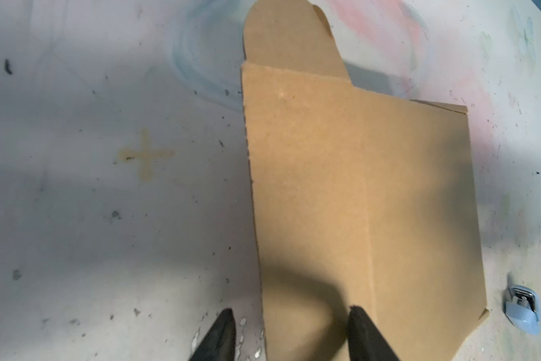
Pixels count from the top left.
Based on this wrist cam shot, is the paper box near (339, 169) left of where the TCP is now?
no
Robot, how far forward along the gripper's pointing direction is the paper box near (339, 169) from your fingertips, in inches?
approx. 1.2 inches
